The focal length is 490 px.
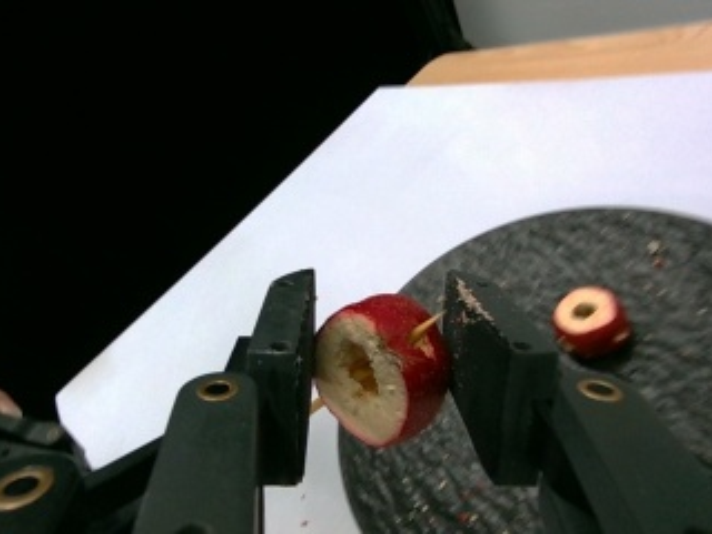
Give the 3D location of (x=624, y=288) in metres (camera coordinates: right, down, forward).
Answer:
(0.127, 0.010, 0.232)

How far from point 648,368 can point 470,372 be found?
15.8 cm

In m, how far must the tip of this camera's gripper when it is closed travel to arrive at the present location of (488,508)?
0.14

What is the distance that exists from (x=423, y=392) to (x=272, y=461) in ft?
0.10

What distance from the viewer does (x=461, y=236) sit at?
337 mm

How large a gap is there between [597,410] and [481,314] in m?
0.02

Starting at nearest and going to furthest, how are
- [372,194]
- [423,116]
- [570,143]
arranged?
[570,143], [372,194], [423,116]

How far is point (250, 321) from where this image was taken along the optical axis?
403 millimetres

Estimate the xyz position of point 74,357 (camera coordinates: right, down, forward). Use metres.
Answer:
(-0.556, 0.178, 0.934)

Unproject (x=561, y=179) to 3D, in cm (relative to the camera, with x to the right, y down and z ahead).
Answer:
(13.6, -5.8, 32.3)

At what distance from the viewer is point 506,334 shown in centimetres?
7.4

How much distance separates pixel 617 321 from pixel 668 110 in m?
0.18

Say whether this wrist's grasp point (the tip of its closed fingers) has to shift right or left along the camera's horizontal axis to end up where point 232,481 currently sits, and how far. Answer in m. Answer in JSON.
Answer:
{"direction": "left", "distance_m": 0.018}

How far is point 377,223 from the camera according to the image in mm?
403

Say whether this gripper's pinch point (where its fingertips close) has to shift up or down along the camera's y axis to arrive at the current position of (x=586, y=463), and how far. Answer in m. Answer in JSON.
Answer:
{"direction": "down", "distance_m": 0.016}

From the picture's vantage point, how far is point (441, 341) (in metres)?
0.10

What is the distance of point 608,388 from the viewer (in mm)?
68

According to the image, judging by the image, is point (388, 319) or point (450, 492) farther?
point (450, 492)

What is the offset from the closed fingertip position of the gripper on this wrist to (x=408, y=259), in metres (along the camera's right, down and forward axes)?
(0.032, -0.012, 0.238)

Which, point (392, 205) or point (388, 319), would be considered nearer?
point (388, 319)

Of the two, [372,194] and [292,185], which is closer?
[372,194]

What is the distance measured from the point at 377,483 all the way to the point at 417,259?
165 mm

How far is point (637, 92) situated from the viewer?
1.117ft

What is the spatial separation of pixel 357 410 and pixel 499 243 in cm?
21.1

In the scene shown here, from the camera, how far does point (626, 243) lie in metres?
0.24

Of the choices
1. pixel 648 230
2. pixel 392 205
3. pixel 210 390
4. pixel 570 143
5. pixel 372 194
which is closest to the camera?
pixel 210 390

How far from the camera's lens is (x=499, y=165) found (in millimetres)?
368
